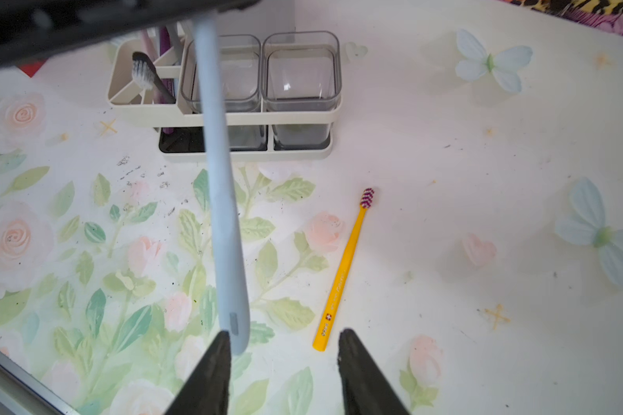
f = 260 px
the long white plastic toothbrush holder at (257,118) up/down offset (gripper frame) ... 0.03m up
